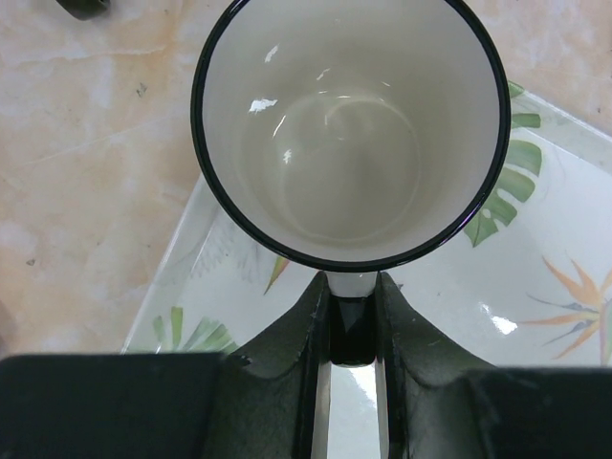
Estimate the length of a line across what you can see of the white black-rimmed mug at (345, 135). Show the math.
Real size ≈ 8.3 cm
Edge pixels: (193, 135), (498, 135)
Size in the image = 498 − 193 = 305 px
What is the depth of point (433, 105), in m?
0.135
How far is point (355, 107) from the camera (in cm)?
14.4
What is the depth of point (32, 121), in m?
0.199
